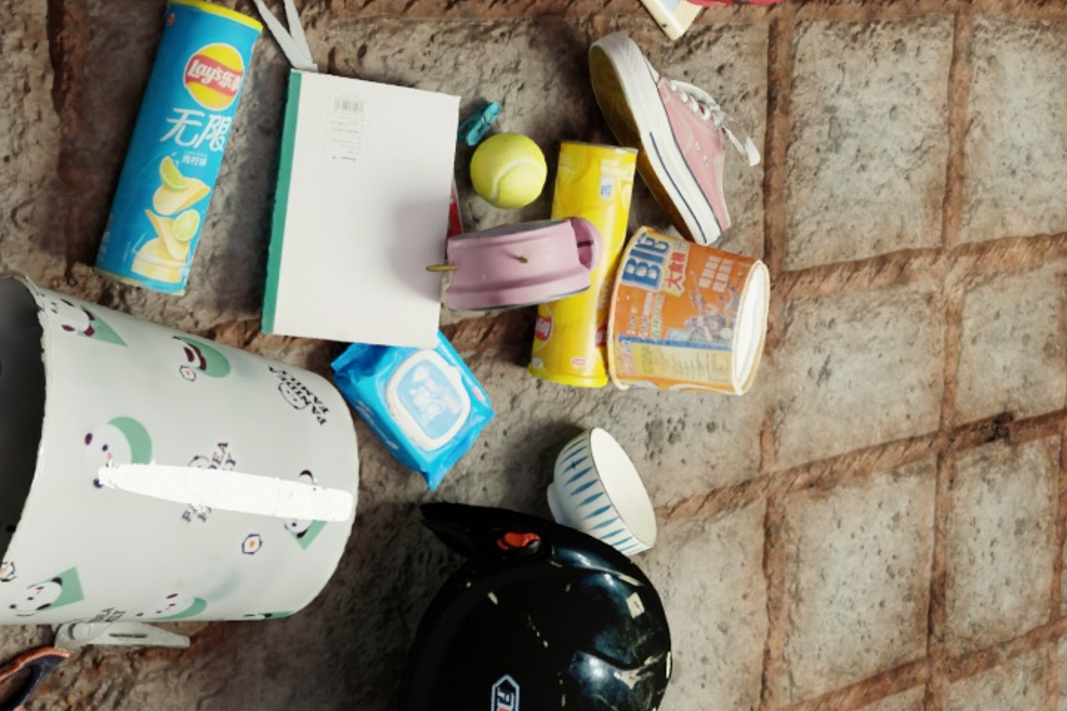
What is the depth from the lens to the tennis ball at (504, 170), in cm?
116.3
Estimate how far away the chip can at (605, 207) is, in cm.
121.2
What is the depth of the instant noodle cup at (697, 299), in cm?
121.8
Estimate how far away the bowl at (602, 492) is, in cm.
123.4
